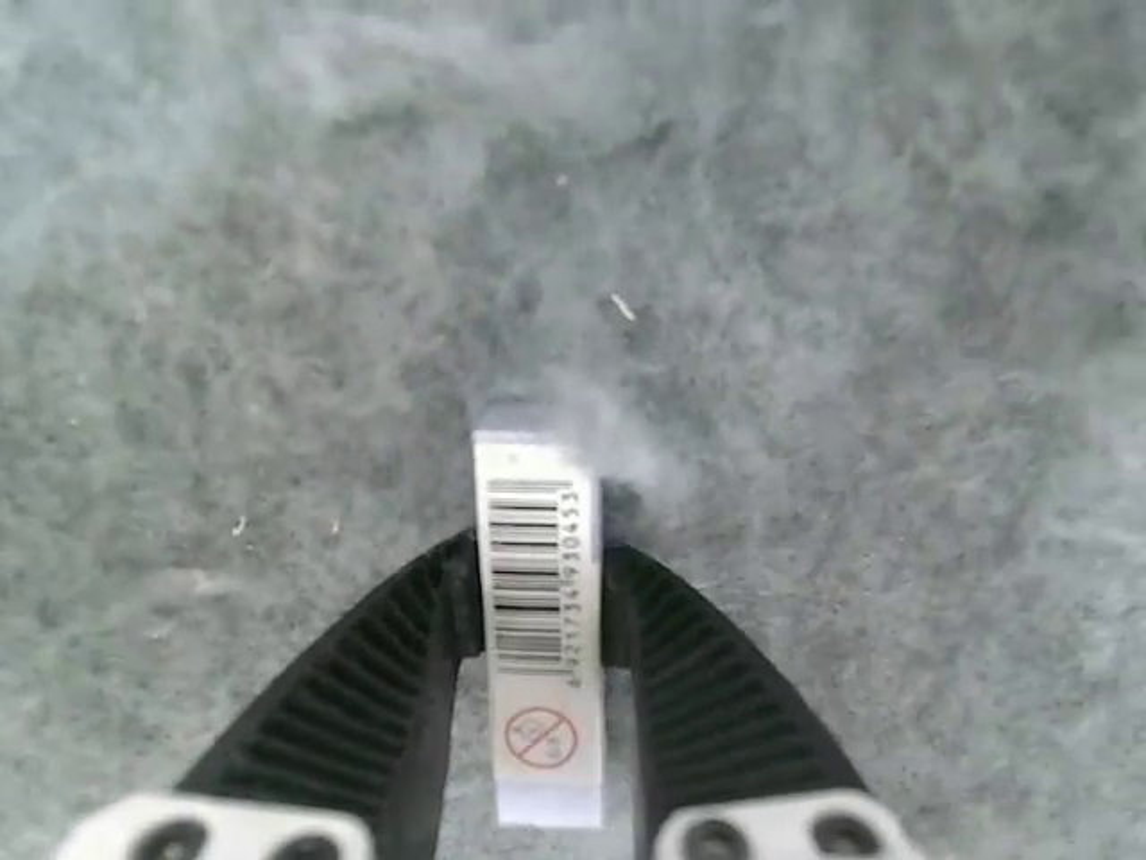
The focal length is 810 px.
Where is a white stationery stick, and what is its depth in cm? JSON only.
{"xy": [532, 619], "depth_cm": 11.7}
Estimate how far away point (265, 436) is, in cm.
12.0
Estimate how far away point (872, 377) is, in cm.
11.8
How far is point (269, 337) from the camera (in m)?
0.12
